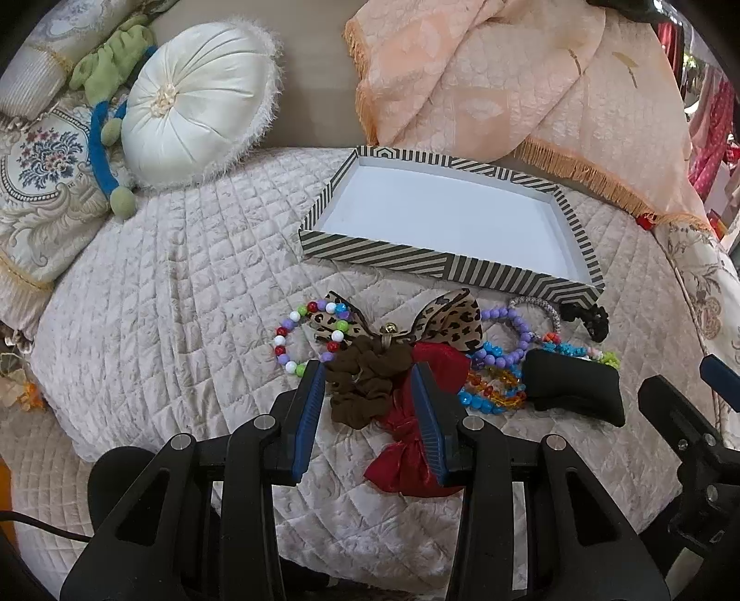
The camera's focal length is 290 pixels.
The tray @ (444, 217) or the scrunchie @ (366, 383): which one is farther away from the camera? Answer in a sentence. Out of the tray @ (444, 217) and the scrunchie @ (366, 383), the one further from the camera is the tray.
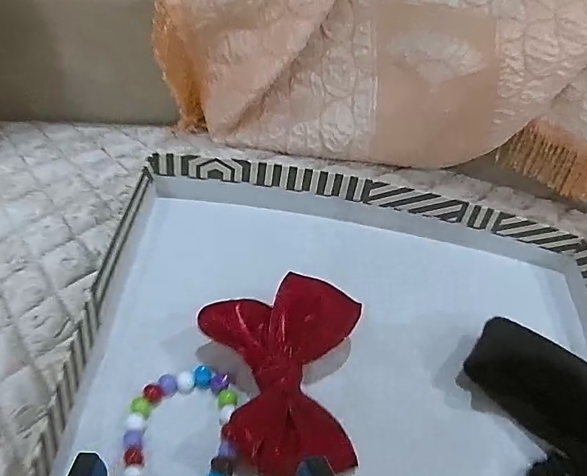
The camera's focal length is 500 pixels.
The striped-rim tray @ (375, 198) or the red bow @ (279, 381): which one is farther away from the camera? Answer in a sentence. Out of the striped-rim tray @ (375, 198) and the red bow @ (279, 381), the one further from the camera is the striped-rim tray.
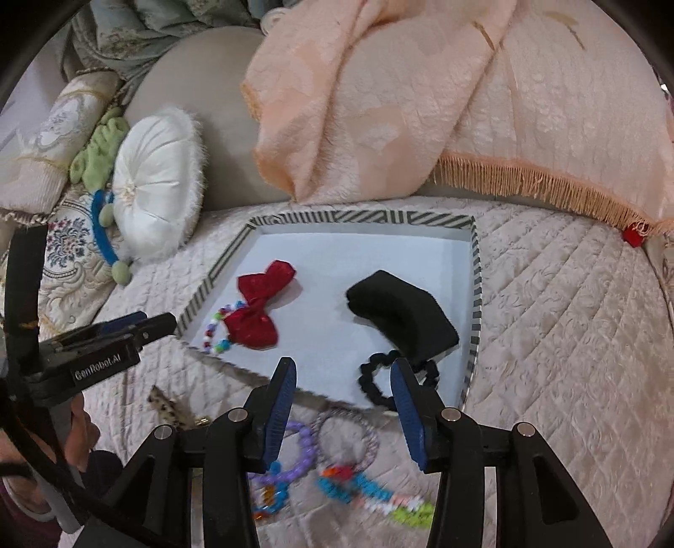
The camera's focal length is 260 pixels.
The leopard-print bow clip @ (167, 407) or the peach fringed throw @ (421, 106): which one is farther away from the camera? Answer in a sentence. Out of the leopard-print bow clip @ (167, 407) and the peach fringed throw @ (421, 106), the one further from the camera is the peach fringed throw.
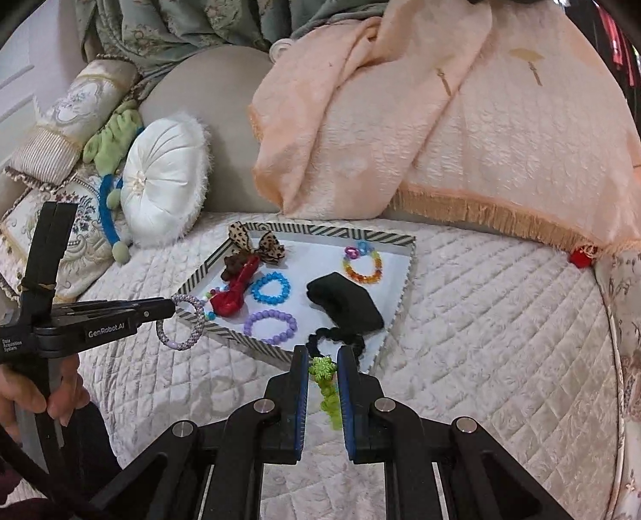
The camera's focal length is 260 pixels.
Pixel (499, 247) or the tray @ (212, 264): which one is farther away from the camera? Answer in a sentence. Out of pixel (499, 247) and the tray @ (212, 264), the one further from the camera is the tray @ (212, 264).
